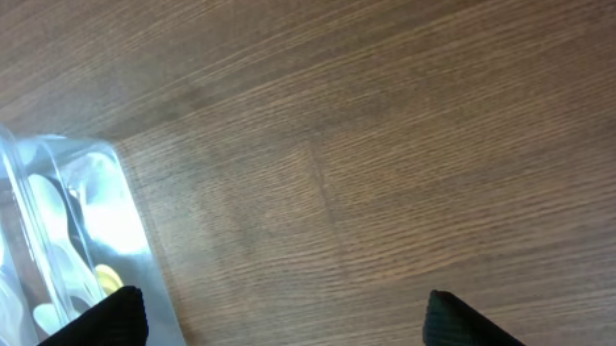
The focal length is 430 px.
Which is the closer of the two, point (523, 324) or point (119, 213)?
point (523, 324)
What distance separates point (504, 159) from point (79, 325) in inches? Round it.
about 9 in
Point (460, 103) — depth in inches? Round it.
about 10 in
Estimate the camera's range to point (24, 40). [inches] Round it.
about 13 in
Give me the range from the camera to point (103, 78). [inches] Round it.
about 12 in
